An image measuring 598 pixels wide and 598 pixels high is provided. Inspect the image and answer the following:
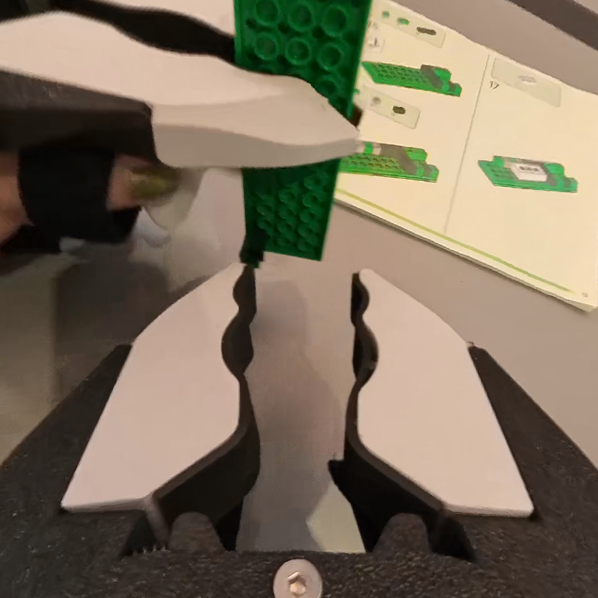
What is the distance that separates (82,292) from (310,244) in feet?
0.351

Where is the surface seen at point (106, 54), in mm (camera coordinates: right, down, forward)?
(-45, -58, 97)

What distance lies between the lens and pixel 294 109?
10.5cm

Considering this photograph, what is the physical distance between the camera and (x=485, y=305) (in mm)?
225

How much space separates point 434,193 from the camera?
24.3 cm

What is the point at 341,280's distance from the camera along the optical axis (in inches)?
8.43

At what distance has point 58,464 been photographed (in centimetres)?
6.7

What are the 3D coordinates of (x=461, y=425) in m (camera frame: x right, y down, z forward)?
(0.030, 0.023, 0.074)

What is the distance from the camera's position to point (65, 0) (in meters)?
0.121

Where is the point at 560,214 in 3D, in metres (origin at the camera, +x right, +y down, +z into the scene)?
(0.164, -0.054, 0.256)

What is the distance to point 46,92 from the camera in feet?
0.286

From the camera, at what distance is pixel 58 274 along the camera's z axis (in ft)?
0.616

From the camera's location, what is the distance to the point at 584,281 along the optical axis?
0.786 feet

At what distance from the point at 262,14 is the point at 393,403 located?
0.094 m
